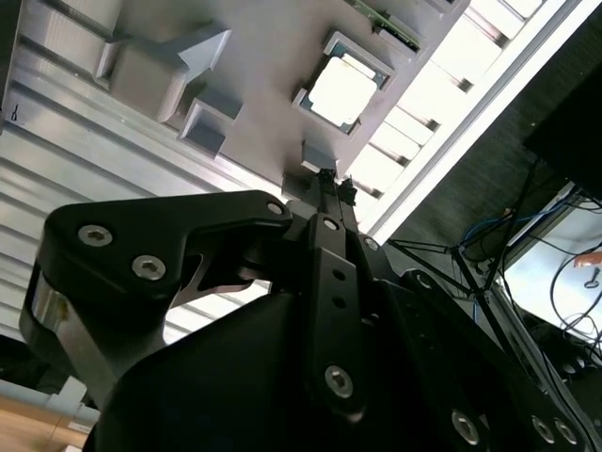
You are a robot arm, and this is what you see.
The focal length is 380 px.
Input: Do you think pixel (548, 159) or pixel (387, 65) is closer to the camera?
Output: pixel (387, 65)
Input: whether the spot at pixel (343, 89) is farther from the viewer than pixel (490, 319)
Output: no
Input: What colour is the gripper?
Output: Mostly black
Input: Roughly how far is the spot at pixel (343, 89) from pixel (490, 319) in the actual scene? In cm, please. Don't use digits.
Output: one hundred one centimetres
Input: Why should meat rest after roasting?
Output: Resting lets the juices settle back into the meat so it stays moist when cut.
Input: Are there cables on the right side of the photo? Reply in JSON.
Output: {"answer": "yes"}
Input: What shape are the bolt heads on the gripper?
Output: Round
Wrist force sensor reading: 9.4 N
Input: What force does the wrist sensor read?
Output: 9.4 N
